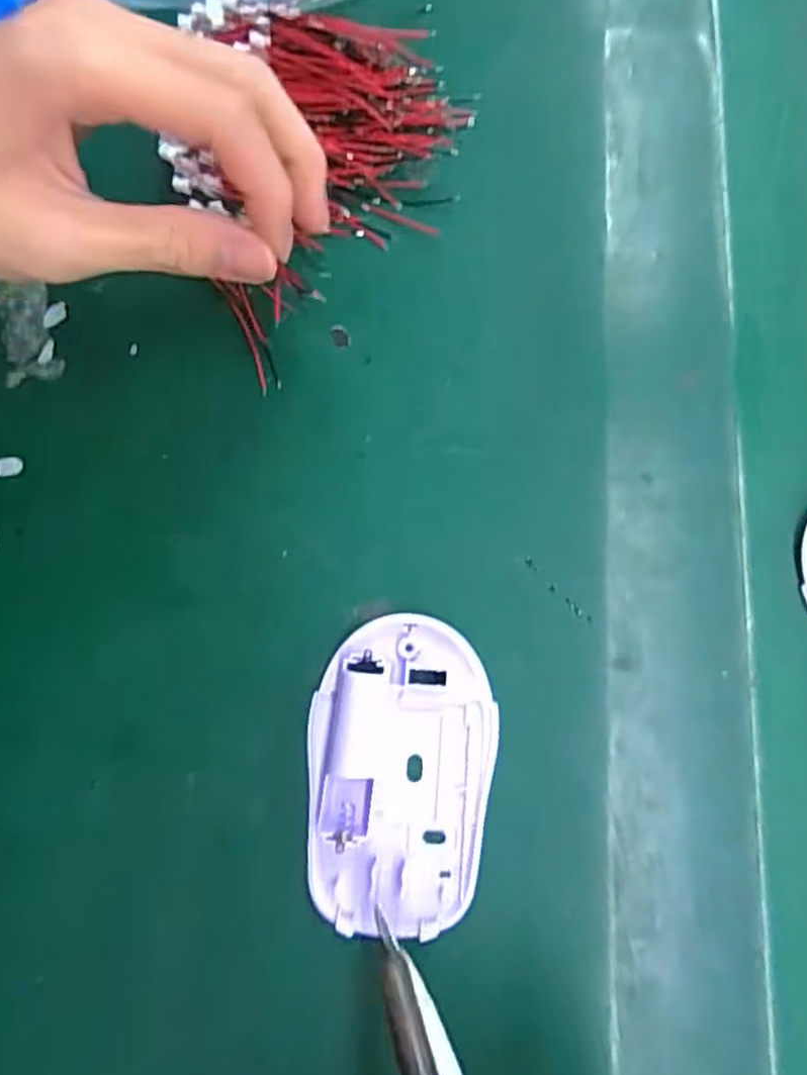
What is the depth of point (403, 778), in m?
0.231
